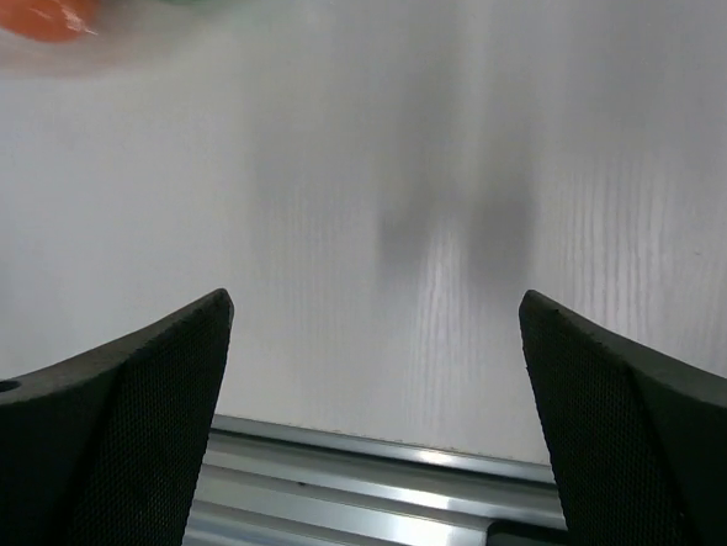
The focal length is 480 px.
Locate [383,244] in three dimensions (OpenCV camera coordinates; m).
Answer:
(0.012, -0.016, 0.278)

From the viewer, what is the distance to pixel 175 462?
0.113m

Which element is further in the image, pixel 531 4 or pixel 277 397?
pixel 277 397

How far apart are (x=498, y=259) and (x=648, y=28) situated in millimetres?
131

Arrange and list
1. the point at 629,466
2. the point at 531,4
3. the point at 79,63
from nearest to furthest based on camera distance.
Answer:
the point at 629,466, the point at 531,4, the point at 79,63

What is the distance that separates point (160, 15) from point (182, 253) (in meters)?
0.150

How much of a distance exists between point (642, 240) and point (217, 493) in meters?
0.313

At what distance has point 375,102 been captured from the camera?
26.8 centimetres

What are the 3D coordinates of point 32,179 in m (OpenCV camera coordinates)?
(-0.242, -0.068, 0.354)

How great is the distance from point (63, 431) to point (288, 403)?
9.62 inches

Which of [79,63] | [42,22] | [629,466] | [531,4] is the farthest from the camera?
[79,63]

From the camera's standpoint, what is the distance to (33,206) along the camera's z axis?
1.171ft

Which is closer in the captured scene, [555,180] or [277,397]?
[555,180]

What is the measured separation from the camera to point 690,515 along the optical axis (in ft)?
0.225

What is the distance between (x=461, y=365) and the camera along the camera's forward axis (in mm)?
273

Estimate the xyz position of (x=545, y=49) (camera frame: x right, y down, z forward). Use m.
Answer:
(0.091, -0.112, 0.238)

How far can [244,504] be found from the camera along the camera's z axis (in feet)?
1.087

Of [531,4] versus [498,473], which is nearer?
[531,4]

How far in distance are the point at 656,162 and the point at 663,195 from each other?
0.055 feet

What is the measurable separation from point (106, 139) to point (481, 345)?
280 millimetres

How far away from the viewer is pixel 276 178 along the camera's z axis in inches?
11.54

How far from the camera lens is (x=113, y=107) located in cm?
32.3

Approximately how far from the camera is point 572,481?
0.366 feet
